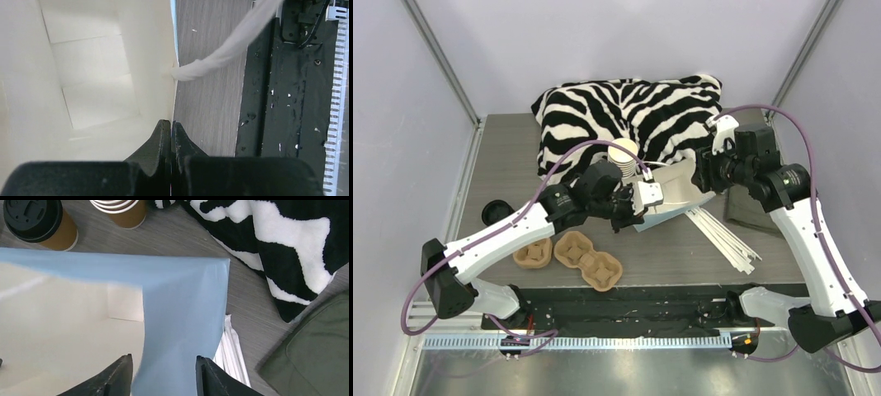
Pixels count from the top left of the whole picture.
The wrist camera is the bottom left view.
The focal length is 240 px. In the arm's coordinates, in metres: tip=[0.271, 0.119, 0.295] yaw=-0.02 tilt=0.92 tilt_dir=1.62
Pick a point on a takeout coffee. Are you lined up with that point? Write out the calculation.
Takeout coffee: pixel (36, 216)
Where the gripper would land, going straight down: (180, 349)
Offset right in the image: about -0.206 m
Offset up in the image: about 0.192 m
Image right, in the arm's axes = (cos(yaw), sin(yaw)) = (cos(-0.02), sin(-0.02)) = (1.000, -0.020)
Image up, in the arm's axes = (-sin(yaw), cos(yaw)) = (0.020, 1.000)
Move = offset right * image right + offset up * image up = -0.206 * (1.000, -0.020) + 0.192 * (0.020, 1.000) = (-0.202, 0.196) m
Target = tip + move = (0.271, 0.119) + (-0.202, 0.196) = (0.069, 0.315) m
Distance to move = sqrt((-0.202)^2 + 0.196^2) = 0.281 m
Lined up (within 0.02 m)? 0.281 >= 0.02, so no
